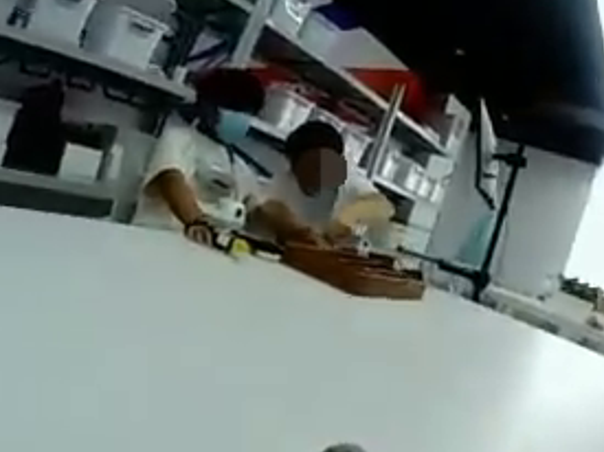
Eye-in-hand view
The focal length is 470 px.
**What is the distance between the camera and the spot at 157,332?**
43.2 centimeters.

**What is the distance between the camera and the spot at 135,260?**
70.3 centimeters.

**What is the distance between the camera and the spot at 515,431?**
42.4 centimeters.

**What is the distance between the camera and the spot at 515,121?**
526.0 centimeters.

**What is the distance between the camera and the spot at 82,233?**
76.4 centimeters.

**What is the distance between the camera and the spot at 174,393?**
32.1 centimeters.

